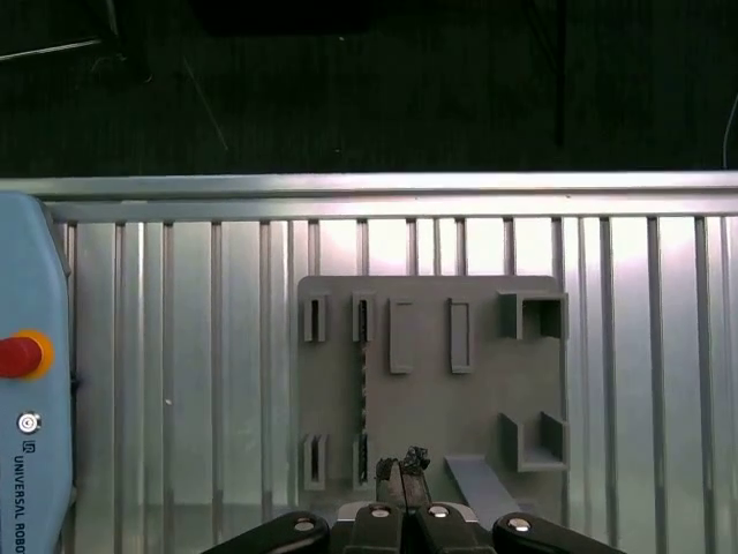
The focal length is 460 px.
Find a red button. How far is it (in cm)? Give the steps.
Pixel: (21, 354)
Opposite edges: (21, 337), (21, 376)
Size in the image = 376 − 337 = 39 px
Physical size ≈ 2.7 cm
Distance = focal length × physical size / size in the image = 460 × 2.7 / 39 = 31.8 cm
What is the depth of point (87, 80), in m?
1.20
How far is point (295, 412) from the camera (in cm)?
36.6
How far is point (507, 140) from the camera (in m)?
1.20
